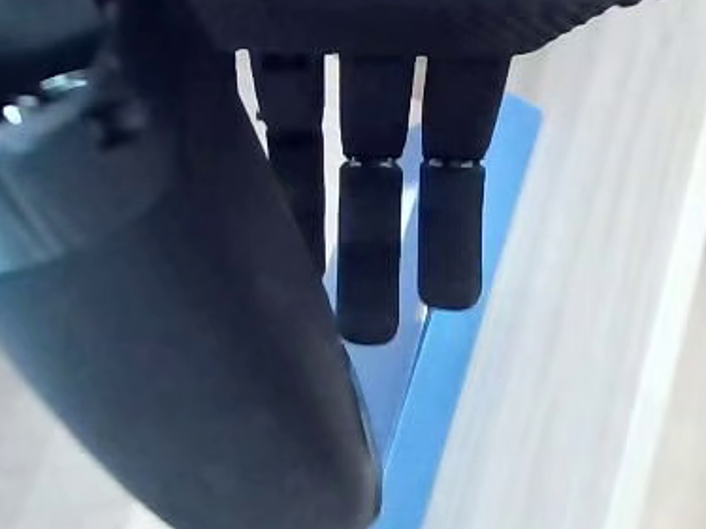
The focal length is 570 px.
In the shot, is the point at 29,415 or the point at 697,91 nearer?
the point at 697,91

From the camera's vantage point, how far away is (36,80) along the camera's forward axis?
0.046 meters

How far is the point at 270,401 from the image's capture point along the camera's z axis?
0.067 m

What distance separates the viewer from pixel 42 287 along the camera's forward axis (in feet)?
0.170

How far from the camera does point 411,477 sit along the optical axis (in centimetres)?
35.5

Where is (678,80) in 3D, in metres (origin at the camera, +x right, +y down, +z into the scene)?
(0.170, -0.096, 0.292)

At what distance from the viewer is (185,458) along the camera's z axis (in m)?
0.068

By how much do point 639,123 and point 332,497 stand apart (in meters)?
0.299

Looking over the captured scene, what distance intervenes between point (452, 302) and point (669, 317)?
17.0cm

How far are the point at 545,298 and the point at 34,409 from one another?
42.7 cm

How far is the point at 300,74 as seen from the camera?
0.118 metres

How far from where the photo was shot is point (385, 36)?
0.068m

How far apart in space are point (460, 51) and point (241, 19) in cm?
3.1

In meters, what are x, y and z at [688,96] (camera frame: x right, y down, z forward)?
(0.168, -0.085, 0.283)

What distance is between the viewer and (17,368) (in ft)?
0.196

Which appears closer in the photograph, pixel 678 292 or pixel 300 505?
pixel 300 505

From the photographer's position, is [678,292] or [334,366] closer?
[334,366]

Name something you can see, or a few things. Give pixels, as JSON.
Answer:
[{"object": "blue folder", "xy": [449, 369]}]
